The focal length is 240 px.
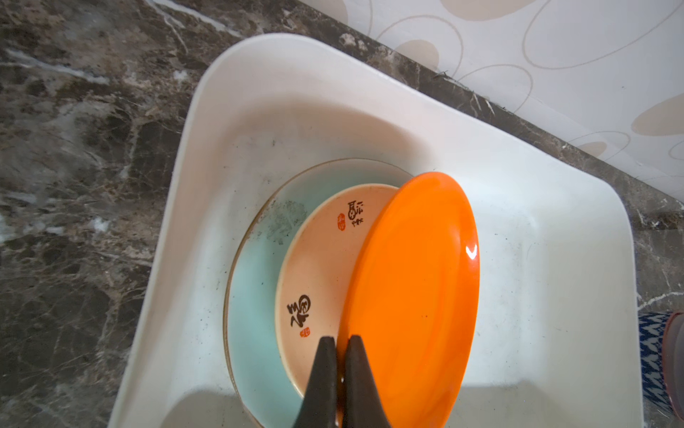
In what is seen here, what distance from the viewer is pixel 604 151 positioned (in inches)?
14.78

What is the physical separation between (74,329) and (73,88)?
0.135m

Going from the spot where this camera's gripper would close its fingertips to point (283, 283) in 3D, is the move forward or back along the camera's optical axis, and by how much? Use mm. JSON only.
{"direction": "forward", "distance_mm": 55}

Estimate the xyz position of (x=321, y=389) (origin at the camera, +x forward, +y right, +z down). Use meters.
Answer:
(0.067, -0.005, 0.046)

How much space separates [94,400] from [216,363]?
0.205 feet

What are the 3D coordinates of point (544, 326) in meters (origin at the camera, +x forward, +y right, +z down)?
(0.267, 0.228, 0.117)

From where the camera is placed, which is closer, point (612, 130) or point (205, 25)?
point (205, 25)

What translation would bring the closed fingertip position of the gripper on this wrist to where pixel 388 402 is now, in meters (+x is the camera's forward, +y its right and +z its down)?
(0.046, 0.029, 0.052)

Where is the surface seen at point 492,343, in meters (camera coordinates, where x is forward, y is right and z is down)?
(0.247, 0.158, 0.125)

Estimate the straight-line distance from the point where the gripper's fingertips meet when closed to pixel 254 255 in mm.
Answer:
87

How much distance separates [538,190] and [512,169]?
2.30 inches

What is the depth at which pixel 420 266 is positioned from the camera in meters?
0.155

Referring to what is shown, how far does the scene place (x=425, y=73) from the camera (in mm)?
257

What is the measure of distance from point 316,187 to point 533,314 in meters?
0.285

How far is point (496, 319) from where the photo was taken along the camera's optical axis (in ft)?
0.832

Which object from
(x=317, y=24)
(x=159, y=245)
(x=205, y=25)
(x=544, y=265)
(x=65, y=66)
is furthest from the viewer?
(x=544, y=265)

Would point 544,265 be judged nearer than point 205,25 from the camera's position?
No

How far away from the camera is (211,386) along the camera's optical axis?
0.517 feet

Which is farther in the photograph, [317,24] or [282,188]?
[317,24]

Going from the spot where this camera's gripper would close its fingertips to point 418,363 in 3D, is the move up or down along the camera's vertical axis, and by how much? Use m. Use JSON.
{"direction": "down", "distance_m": 0.038}

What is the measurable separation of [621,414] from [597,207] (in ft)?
0.554

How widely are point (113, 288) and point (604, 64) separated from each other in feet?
1.521

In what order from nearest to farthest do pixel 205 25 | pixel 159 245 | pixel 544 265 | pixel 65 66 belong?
pixel 159 245 < pixel 65 66 < pixel 205 25 < pixel 544 265

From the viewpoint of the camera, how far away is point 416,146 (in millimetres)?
203

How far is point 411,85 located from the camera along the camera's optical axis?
0.810 ft

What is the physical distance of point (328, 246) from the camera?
159mm

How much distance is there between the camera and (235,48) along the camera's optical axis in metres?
0.109
